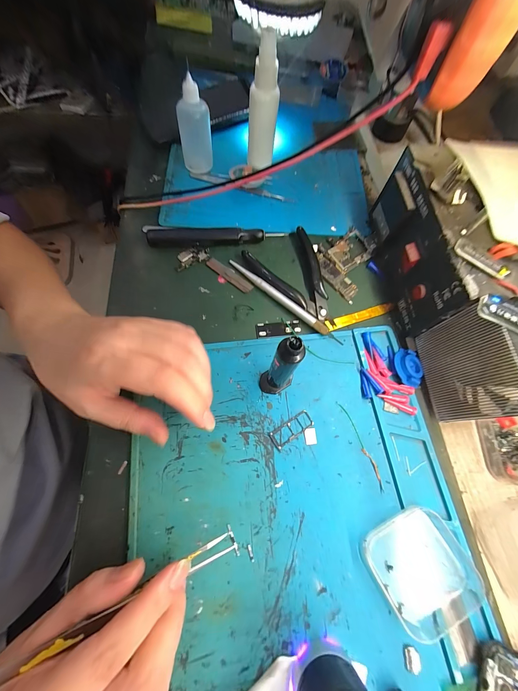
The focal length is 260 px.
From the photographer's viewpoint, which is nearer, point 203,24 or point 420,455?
point 420,455

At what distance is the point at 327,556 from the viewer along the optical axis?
194 millimetres

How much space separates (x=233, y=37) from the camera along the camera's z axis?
45.8 cm

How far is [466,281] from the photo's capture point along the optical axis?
0.184 meters

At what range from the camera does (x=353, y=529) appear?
0.200m

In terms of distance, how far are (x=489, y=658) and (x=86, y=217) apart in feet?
4.908

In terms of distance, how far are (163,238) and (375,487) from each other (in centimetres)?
31.0

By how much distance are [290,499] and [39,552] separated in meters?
0.278

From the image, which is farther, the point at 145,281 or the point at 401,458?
the point at 145,281

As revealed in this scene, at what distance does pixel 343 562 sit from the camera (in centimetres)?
19.2

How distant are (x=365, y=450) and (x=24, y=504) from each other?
13.62 inches

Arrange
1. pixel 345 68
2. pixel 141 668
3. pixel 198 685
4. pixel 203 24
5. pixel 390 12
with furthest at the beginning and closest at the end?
pixel 203 24
pixel 345 68
pixel 390 12
pixel 198 685
pixel 141 668

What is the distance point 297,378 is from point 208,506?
125mm

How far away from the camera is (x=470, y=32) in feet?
0.458

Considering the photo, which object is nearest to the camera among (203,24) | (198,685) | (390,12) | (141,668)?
(141,668)

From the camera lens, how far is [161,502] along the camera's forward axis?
0.197 m

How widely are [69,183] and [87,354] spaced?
1.769 metres

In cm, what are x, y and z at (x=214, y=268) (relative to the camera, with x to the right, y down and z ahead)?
(-4.8, -8.3, 27.9)

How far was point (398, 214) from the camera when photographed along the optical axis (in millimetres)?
243

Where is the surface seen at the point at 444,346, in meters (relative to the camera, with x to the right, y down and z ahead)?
(0.158, 0.001, 0.220)

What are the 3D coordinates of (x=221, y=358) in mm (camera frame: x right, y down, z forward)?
(-35, 13, 241)

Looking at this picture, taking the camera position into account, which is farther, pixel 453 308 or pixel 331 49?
pixel 331 49

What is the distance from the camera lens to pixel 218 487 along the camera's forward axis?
203 mm
